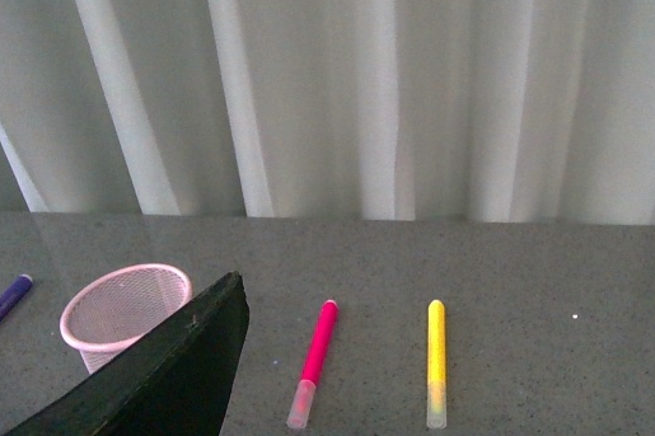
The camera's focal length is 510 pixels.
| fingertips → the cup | 0.387 m |
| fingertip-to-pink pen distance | 0.378 m |
